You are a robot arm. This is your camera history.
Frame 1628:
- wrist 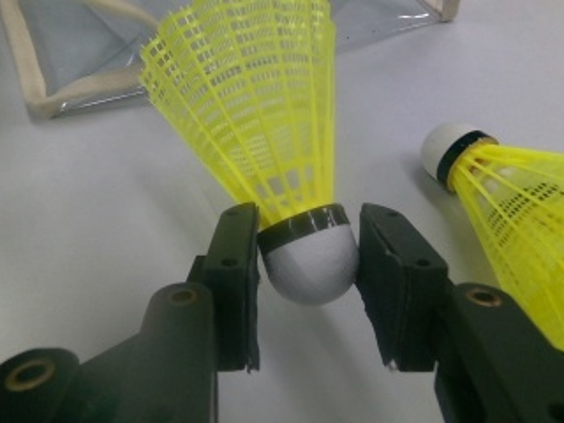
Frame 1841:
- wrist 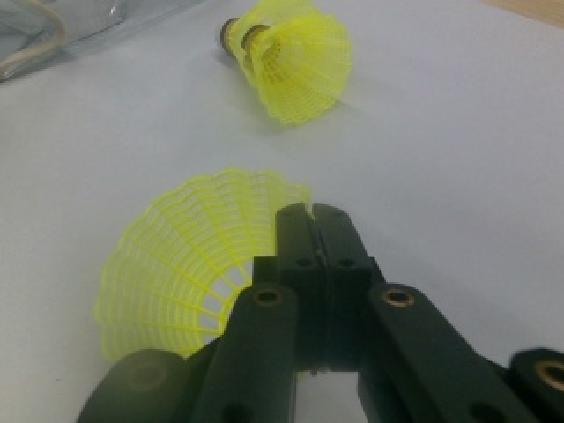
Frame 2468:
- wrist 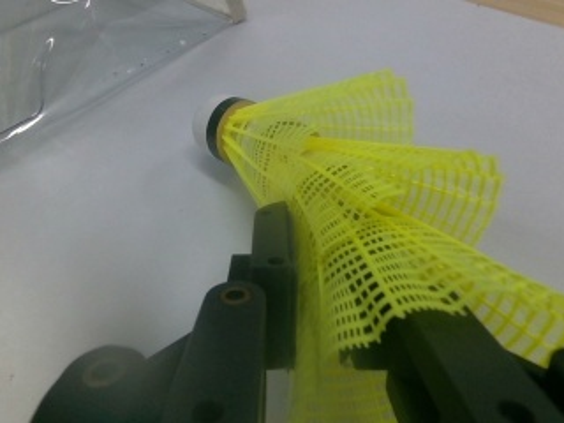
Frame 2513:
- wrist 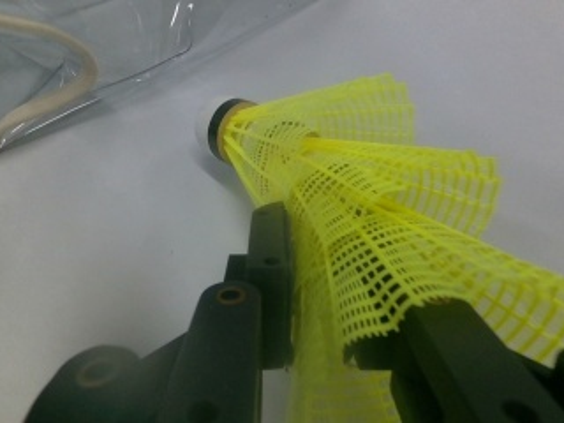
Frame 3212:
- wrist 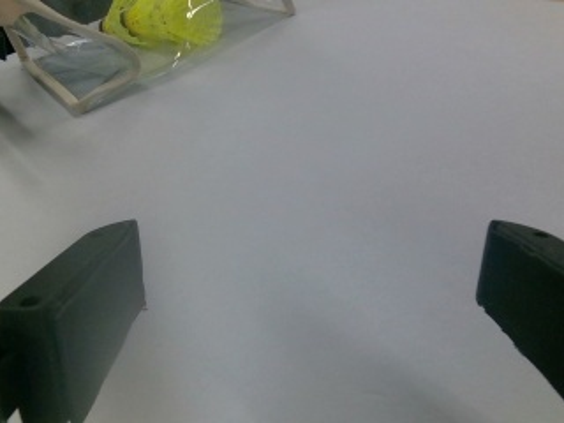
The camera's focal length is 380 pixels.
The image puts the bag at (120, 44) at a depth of 30.9 centimeters.
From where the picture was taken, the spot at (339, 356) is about 14.1 centimeters away.
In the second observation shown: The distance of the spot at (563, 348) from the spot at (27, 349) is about 22.6 centimeters.
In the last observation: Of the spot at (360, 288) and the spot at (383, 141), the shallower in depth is the spot at (360, 288).
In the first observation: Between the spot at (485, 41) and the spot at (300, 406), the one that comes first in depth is the spot at (300, 406).
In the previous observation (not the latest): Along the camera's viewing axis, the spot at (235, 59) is 20.9 centimeters out.
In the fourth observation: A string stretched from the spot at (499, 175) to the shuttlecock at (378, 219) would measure 8.5 centimeters.
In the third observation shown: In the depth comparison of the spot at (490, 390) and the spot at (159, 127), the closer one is the spot at (490, 390).
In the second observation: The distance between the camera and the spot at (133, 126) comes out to 25.1 centimeters.
